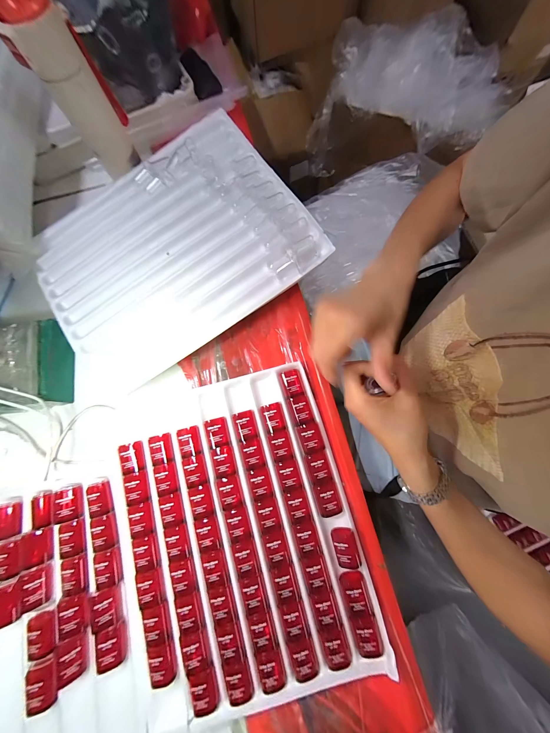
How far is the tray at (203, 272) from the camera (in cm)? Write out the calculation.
Endpoints: (77, 398), (322, 228)
True size ≈ 44.8 cm
Size in pixels = sqrt((322 - 77)^2 + (398 - 228)^2) = 298 px
Focal length ≈ 240 px
Depth = focal length * true size / size in pixels = 240 * 44.8 / 298 = 36.1 cm
